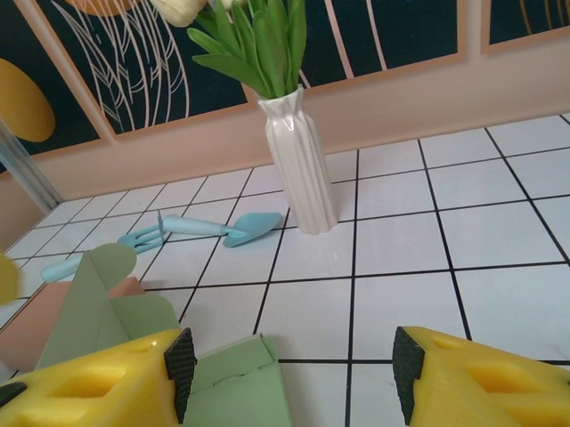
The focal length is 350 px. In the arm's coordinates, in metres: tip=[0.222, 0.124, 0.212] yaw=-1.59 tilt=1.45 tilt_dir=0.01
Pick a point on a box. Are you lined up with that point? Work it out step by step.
Box: at (232, 384)
Going straight down, the gripper lands: below the picture
Gap right in the picture ~ -0.116 m
Gap up in the picture ~ 0.125 m
Picture right, in the arm's axes = (cos(yaw), sin(yaw)) = (cos(-1.59), sin(-1.59)) = (-0.019, -1.000)
Picture up, in the arm's axes = (-sin(yaw), cos(yaw)) = (1.000, -0.019)
Move = gap right * picture right + gap up * picture up = -0.116 * (-0.019, -1.000) + 0.125 * (1.000, -0.019) = (0.127, 0.114) m
Goal = tip + move = (0.222, 0.124) + (0.127, 0.114) = (0.349, 0.238) m
Distance to move = sqrt(0.127**2 + 0.114**2) = 0.171 m
Lined up (within 0.02 m)? 0.171 >= 0.02, so no
